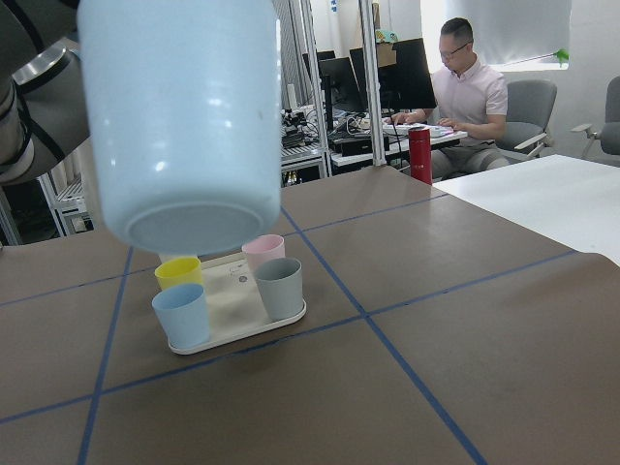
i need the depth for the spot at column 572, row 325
59.5 cm.
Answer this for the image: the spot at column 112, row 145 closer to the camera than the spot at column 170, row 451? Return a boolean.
True
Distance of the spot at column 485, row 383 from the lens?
52.6 cm.
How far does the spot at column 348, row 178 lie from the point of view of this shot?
141.0 cm.
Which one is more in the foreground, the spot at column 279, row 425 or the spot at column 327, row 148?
The spot at column 279, row 425.
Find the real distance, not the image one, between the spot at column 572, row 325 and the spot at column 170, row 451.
52.7 cm.
